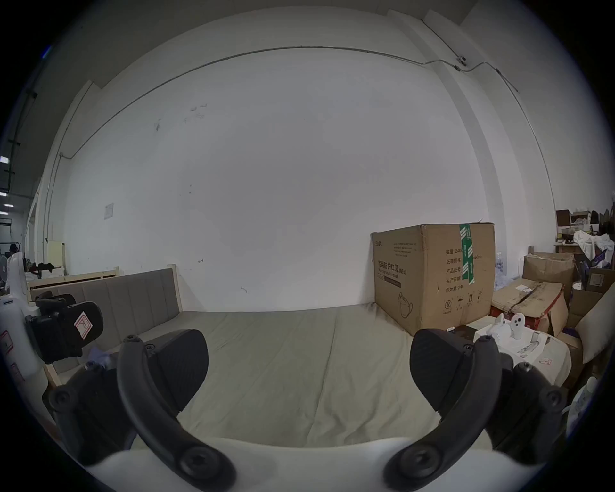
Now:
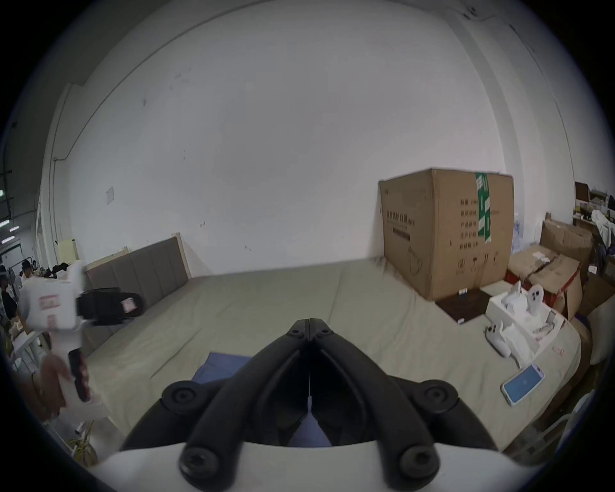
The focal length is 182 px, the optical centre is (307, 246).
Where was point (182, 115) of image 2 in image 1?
[192, 148]
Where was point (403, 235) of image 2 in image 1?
[394, 283]
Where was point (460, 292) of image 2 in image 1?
[448, 330]
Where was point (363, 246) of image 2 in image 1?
[356, 293]
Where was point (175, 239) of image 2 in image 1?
[170, 271]
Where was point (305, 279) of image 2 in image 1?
[300, 322]
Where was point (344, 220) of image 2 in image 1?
[338, 268]
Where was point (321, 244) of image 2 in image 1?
[316, 291]
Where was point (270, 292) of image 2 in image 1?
[268, 334]
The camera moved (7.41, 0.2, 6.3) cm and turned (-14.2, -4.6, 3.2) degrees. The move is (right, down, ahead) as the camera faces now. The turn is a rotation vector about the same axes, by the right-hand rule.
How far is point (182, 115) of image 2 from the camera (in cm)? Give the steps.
Same point in image 1: (192, 148)
Lens distortion: too large to triangulate
Estimated depth ≈ 98.2 cm
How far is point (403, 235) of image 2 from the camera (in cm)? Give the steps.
Same point in image 1: (394, 283)
Lens distortion: too large to triangulate
Estimated depth ≈ 82.0 cm
